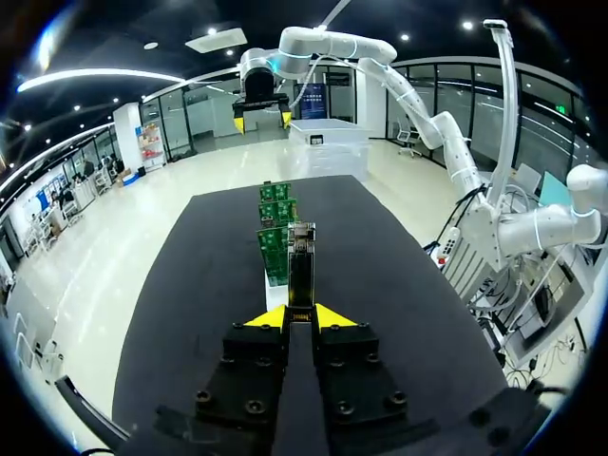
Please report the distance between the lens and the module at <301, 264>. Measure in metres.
0.121 metres
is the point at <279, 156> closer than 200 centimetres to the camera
no
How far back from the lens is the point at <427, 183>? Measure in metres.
2.751 metres
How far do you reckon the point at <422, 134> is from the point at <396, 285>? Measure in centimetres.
64.3 centimetres
